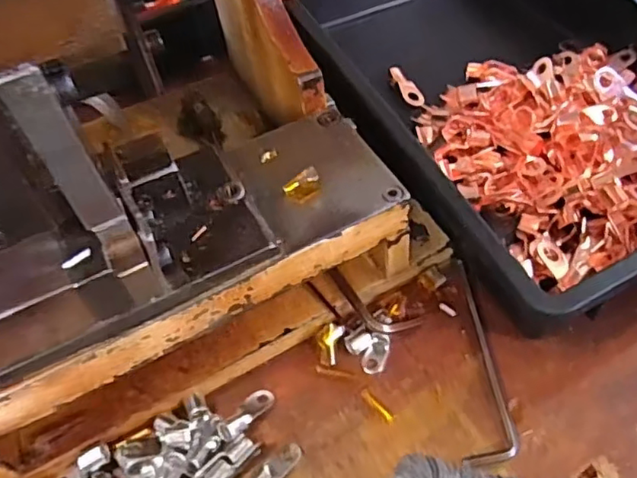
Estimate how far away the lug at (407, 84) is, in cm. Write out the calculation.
Endpoints: (390, 67), (421, 107)
Actual size ≈ 4.1 cm
Size in the image = √((421 - 390)² + (107 - 67)²) = 51 px
Focal length ≈ 590 px
Distance = focal length × actual size / size in the image = 590 × 4.1 / 51 = 47.4 cm
